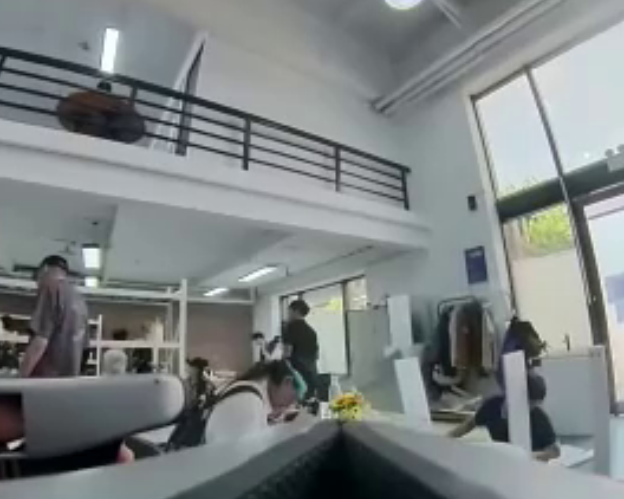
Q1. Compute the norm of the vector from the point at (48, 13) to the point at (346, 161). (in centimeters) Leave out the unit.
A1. 443.5

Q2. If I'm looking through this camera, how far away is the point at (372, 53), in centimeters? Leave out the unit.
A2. 484.3

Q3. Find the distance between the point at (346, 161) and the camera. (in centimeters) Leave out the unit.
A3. 432.9

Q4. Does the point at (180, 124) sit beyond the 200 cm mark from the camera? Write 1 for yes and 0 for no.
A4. 1

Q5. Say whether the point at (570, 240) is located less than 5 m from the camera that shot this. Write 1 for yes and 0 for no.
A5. 1

